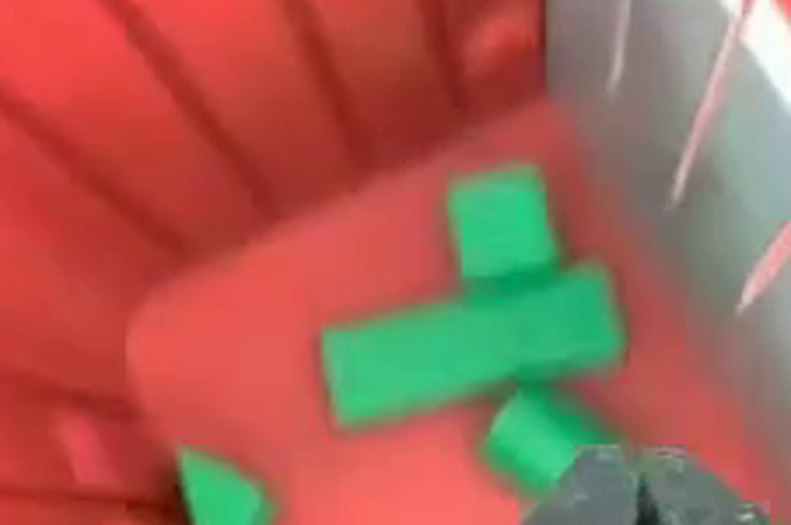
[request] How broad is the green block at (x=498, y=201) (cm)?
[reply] 3.0 cm
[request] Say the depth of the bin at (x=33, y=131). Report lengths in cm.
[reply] 25.1 cm
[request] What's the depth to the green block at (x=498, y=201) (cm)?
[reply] 34.8 cm
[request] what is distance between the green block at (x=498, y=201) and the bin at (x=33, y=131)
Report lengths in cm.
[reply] 14.0 cm
